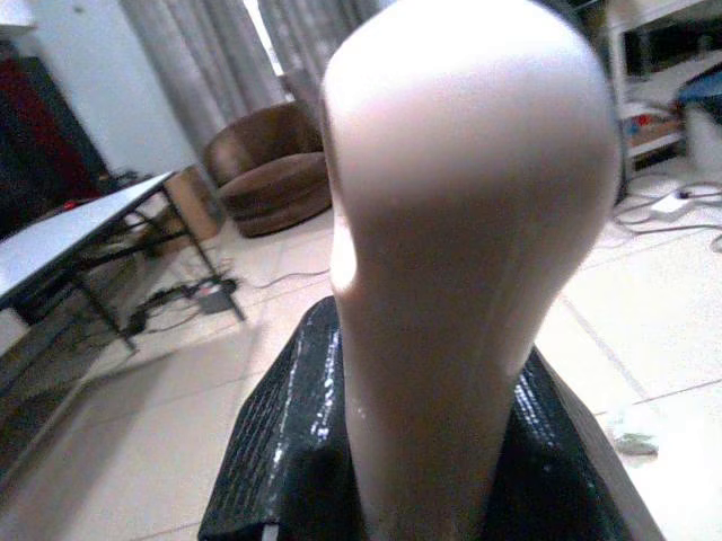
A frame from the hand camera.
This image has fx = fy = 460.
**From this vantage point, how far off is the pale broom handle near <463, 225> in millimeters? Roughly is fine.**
47

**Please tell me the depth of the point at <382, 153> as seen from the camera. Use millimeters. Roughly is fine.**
47

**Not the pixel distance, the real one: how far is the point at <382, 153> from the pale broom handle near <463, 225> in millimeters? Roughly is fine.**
11

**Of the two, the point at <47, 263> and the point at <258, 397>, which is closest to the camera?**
point at <258, 397>

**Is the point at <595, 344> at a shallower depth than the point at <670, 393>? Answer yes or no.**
no

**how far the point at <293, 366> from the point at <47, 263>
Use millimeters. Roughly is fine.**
1112

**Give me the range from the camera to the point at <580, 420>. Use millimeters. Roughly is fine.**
64

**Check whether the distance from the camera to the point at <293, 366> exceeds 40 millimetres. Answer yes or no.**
yes

